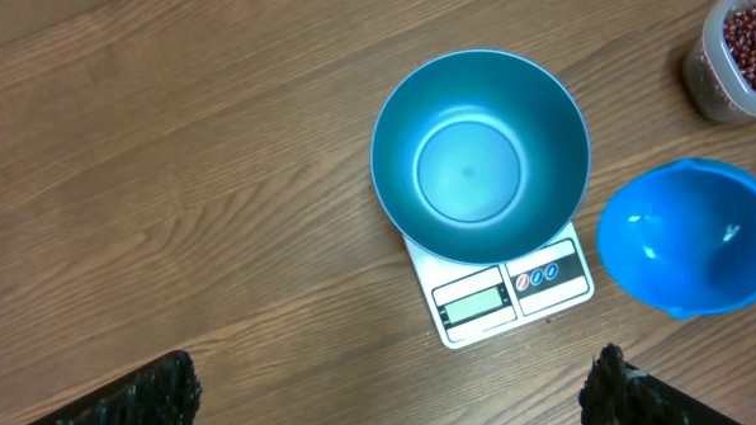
### My fingers vs the blue scoop near (700, 242): how far apart, left to right?
A: right by 0.183 metres
B: left by 0.183 metres
A

### In this wrist-cam shot, is the white scale near (487, 300) on the left or the right side of the fingers?
A: right
B: left
A

### How far forward until the jaws are level with the blue scoop near (700, 242)?
A: 0.148 metres
B: 0.082 metres
A

### Work out how far left or right the deep blue bowl near (481, 145) is from the claw.
A: left by 0.075 metres
B: right by 0.075 metres
B

### Along the gripper's forward direction, how far do the fingertips have left to the white scale near (487, 300)?
A: 0.380 metres
B: 0.248 metres
B

### Along the approach direction, how far is the deep blue bowl near (481, 145) past the fingertips?
A: 0.304 metres
B: 0.505 metres
A

